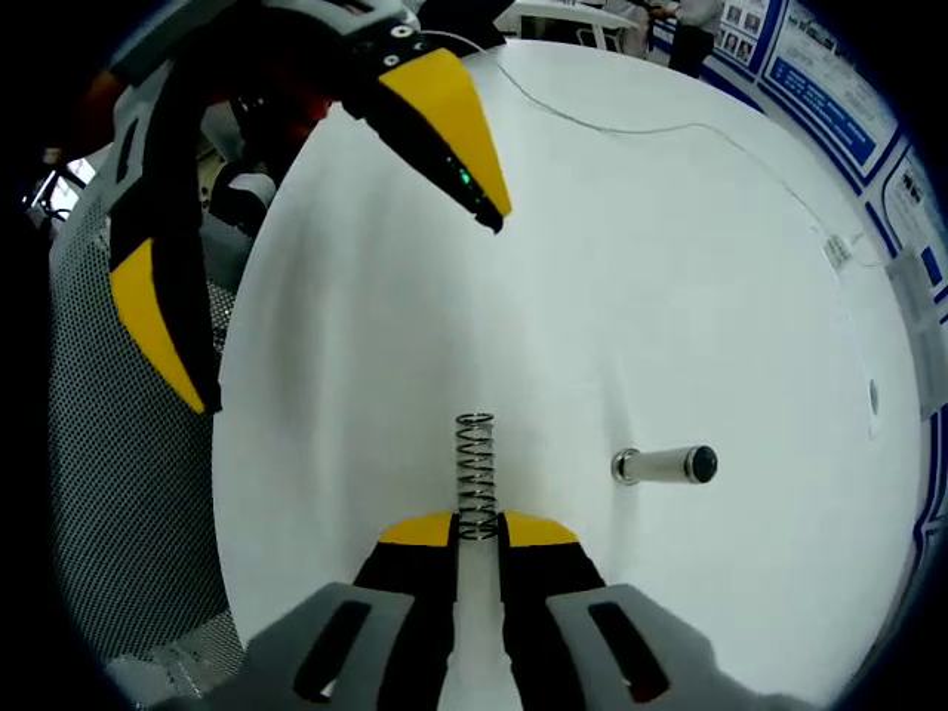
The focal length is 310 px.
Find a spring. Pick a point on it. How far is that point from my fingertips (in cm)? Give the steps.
Where the fingertips would meet: at (489, 508), depth ~ 12.5 cm
Spring: at (476, 428), depth ~ 13.1 cm
Ahead = object depth - fingertip depth = 13.1 - 12.5 = 0.6 cm
Right of the fingertips ~ -0.6 cm
Down from the fingertips ~ -3.5 cm
Total distance = sqrt(ahead**2 + right**2 + down**2) = sqrt(0.6**2 + (-0.6)**2 + (-3.5)**2) = 3.6 cm
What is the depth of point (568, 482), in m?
0.125
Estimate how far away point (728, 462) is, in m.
0.121
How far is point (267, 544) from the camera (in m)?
0.116
